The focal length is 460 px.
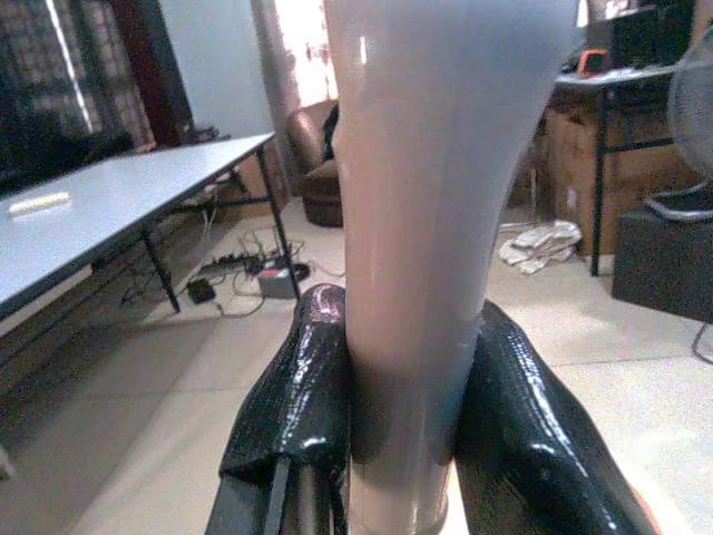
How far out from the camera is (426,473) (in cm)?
8.1

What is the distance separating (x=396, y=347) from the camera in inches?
2.52

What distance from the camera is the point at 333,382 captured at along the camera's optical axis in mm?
65

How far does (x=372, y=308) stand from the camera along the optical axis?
63 mm

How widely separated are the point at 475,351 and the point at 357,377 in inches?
0.75

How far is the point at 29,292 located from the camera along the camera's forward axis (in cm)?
61.7

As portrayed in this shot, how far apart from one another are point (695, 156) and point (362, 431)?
135.0 centimetres

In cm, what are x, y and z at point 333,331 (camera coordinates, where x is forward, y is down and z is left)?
(7.4, 1.0, 0.5)

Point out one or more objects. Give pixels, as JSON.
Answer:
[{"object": "pale handle", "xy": [423, 223]}]

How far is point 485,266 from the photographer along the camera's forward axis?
0.202ft

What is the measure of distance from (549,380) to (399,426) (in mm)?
24

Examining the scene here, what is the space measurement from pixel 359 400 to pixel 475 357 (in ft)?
0.067

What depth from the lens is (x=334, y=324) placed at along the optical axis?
0.249ft

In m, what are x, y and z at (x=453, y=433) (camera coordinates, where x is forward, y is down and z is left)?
(0.077, 0.028, -0.015)

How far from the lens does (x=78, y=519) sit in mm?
989
